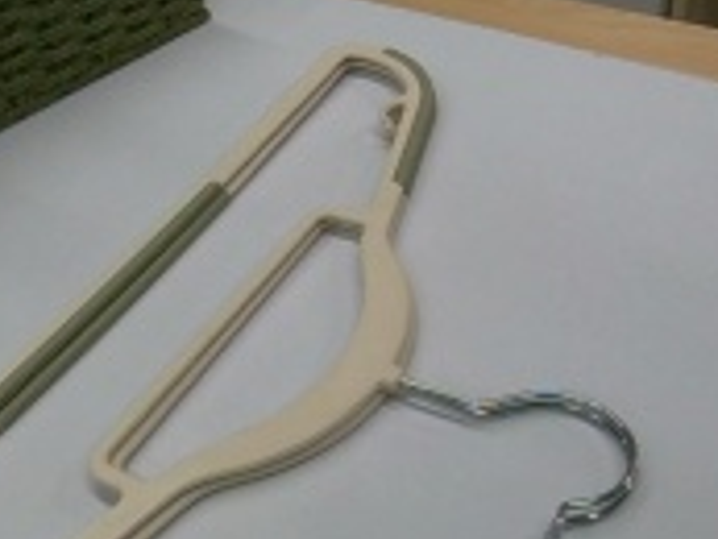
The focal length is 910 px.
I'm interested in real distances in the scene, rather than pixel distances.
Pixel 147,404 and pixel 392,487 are 0.086 metres apart.
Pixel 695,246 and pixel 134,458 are 0.219 metres apart.
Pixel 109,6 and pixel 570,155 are 0.261 metres apart.
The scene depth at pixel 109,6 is 0.491 metres.
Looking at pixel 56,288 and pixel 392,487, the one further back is pixel 56,288.
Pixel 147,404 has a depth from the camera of 0.294 metres.
